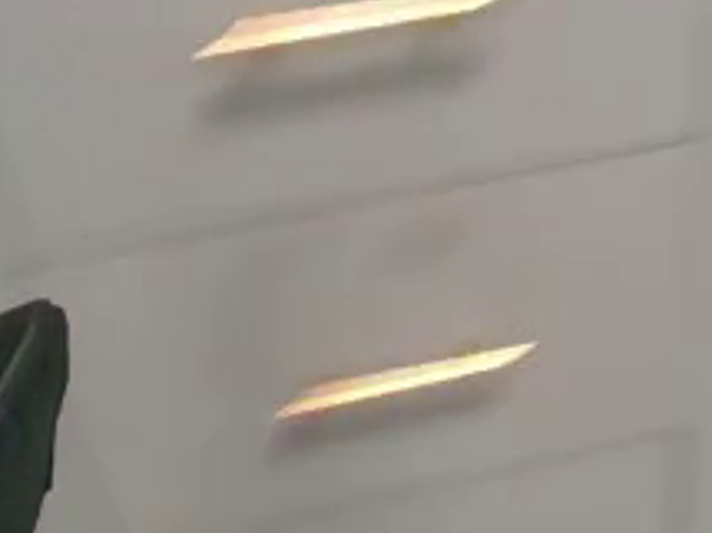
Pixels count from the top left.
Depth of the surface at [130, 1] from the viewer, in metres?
0.552 metres
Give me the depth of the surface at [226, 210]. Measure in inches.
24.4 inches
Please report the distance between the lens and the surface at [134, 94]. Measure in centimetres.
57.7 centimetres
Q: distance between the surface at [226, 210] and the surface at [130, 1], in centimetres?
12.6 centimetres
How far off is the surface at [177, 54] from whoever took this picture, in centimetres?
57.1 centimetres
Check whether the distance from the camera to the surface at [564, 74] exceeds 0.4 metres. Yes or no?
yes
